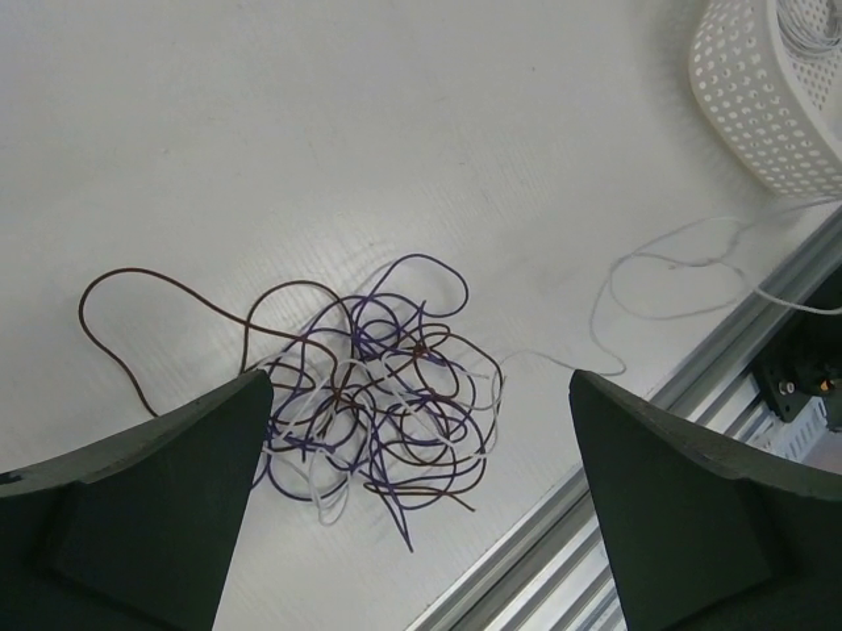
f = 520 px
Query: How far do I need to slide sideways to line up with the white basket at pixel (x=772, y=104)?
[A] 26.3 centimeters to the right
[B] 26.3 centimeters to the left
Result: A
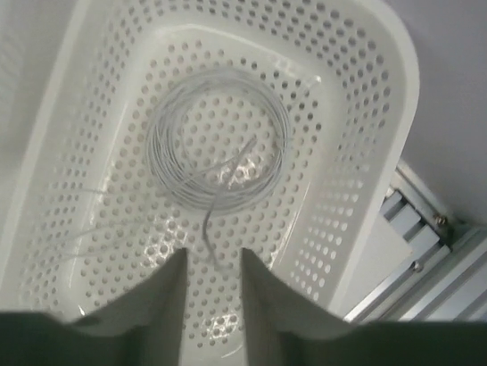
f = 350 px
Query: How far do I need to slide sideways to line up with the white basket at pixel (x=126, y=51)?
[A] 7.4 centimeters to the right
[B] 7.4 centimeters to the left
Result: B
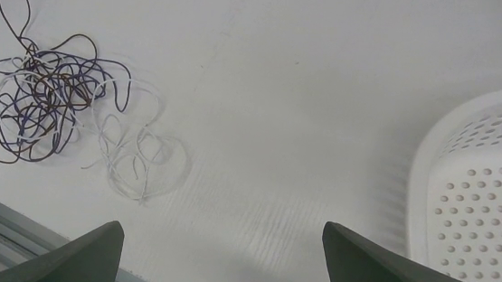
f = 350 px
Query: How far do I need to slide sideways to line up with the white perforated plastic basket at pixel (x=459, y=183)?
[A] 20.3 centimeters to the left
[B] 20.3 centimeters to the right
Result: B
